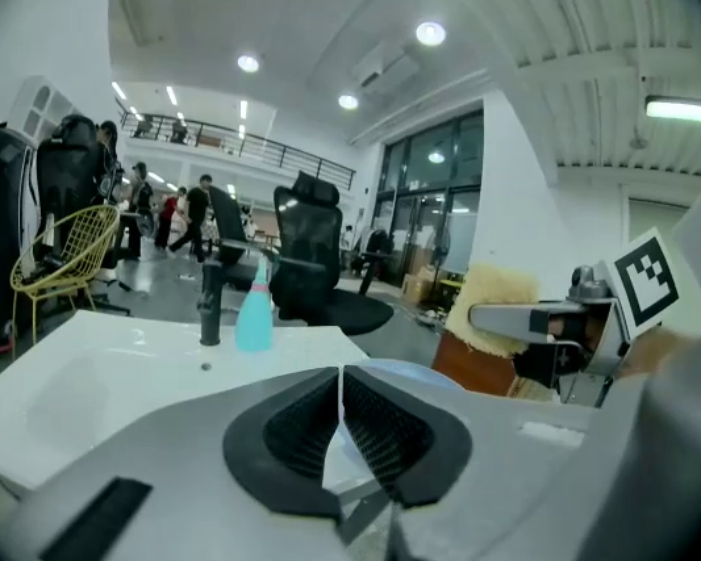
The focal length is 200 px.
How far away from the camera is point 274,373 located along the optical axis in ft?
1.217

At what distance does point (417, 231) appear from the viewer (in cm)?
441.4

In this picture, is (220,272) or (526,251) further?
(526,251)

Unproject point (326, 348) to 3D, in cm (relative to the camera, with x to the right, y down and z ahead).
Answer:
(-5.8, 17.2, 48.6)

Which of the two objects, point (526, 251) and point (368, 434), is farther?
point (526, 251)

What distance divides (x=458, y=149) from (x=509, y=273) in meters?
4.927

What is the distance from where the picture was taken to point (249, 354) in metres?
0.382

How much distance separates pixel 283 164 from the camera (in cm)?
497.9

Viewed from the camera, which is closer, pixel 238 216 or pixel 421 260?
pixel 238 216

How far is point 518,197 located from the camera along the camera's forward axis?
8.075 feet

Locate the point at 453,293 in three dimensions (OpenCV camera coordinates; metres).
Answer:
(1.698, 0.232, 3.116)

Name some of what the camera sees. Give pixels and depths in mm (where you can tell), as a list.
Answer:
- black tap [208, 306]: 288 mm
- plate [418, 379]
- turquoise bottle [254, 312]: 383 mm

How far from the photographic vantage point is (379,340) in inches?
67.51

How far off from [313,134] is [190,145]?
3.529m

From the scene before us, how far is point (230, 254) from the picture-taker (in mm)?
1149

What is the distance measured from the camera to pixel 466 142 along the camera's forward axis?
11.099 ft

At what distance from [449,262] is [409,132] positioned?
11.735ft

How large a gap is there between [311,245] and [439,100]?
4.813m
